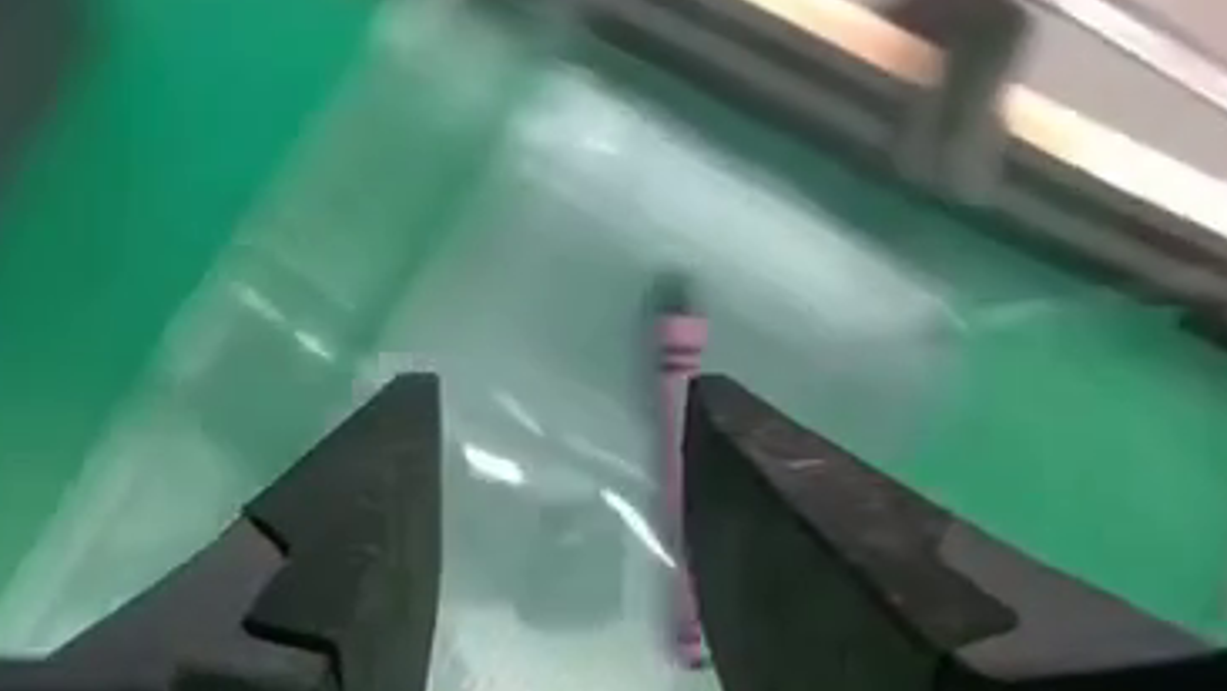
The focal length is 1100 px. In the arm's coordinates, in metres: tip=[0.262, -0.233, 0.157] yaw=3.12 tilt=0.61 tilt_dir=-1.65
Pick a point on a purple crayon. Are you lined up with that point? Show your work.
Purple crayon: at (682, 327)
Going straight down, the gripper lands at: (494, 493)
Error right in the picture ≈ 0.047 m
Error up in the picture ≈ 0.040 m
Picture right, in the arm's axes = (cos(yaw), sin(yaw)) = (cos(3.12), sin(3.12)) = (-1.000, 0.022)
Picture up, in the arm's axes = (-sin(yaw), cos(yaw)) = (-0.022, -1.000)
Move = error right × picture right + error up × picture up = 0.047 × (-1.000, 0.022) + 0.040 × (-0.022, -1.000) = (-0.048, -0.039) m
Target = tip + move = (0.262, -0.233) + (-0.048, -0.039) = (0.214, -0.272) m
Length of the move = √((-0.048)² + (-0.039)²) = 0.062 m
Lined up (within 0.02 m)? 0.062 ≥ 0.02, so no
